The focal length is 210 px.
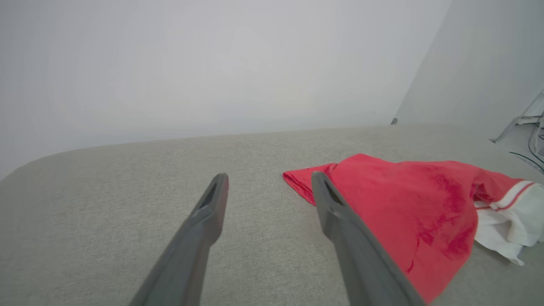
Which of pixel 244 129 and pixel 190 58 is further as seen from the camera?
pixel 244 129

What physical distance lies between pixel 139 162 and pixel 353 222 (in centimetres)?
36.4

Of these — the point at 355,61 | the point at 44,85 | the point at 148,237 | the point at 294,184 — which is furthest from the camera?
the point at 355,61

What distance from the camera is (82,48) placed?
374 mm

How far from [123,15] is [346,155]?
480mm

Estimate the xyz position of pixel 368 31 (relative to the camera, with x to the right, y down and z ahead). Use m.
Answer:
(0.253, -0.300, 0.529)

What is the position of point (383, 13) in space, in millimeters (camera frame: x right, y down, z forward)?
(285, -338, 513)

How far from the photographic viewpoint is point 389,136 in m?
0.469

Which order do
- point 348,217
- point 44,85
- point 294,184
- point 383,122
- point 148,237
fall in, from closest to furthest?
point 348,217 < point 148,237 < point 294,184 < point 44,85 < point 383,122

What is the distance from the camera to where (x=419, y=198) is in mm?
243

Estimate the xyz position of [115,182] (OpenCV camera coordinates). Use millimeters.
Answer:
(-229, 53, 302)

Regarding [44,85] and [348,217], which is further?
[44,85]

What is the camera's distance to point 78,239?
0.229 meters

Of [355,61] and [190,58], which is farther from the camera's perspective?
[355,61]

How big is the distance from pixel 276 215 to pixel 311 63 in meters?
0.416

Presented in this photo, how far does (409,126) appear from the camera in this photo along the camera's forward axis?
53.0 centimetres

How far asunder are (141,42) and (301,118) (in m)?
0.435

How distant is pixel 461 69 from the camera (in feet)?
2.474

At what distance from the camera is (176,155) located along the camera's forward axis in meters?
0.360

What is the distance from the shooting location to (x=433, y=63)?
0.697 metres

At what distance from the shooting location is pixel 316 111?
0.634 m

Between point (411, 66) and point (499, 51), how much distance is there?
1.576 ft

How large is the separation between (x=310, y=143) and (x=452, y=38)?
66.8 cm
